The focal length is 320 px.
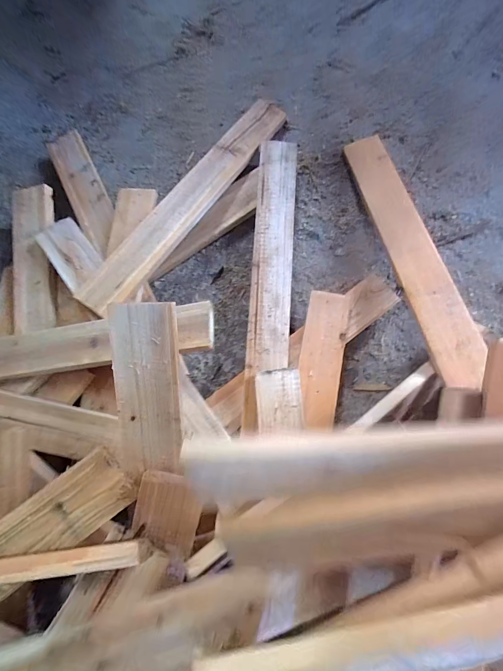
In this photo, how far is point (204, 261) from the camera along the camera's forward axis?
1.832ft

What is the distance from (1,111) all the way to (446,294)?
2.818 ft

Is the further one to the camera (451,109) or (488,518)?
(451,109)

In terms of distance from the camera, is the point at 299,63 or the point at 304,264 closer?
the point at 304,264

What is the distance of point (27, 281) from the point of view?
50.6 cm

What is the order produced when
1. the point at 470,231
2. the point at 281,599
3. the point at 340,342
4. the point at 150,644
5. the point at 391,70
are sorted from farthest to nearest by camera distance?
the point at 391,70, the point at 470,231, the point at 340,342, the point at 281,599, the point at 150,644

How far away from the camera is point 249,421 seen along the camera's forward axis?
1.486 ft

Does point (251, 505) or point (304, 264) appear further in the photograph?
point (304, 264)

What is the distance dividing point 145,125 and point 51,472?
59.9 centimetres

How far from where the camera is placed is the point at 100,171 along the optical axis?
584 millimetres

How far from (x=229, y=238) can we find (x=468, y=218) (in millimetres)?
406

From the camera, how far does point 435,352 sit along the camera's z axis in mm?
420

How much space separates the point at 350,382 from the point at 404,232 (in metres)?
0.24

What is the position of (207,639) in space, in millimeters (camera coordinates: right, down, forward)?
(-37, 258, 272)

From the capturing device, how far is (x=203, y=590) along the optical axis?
282 mm

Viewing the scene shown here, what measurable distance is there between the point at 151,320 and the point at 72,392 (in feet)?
0.83

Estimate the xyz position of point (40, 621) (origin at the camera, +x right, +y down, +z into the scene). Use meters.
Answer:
(-0.239, 0.323, 0.362)

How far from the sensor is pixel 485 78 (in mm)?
580

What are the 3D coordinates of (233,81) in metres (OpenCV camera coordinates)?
(-0.034, -0.472, 0.594)

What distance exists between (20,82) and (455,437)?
0.90 meters

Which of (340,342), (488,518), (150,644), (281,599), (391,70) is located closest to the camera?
(488,518)

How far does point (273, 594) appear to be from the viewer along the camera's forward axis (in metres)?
0.29

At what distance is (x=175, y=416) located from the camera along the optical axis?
0.32 m
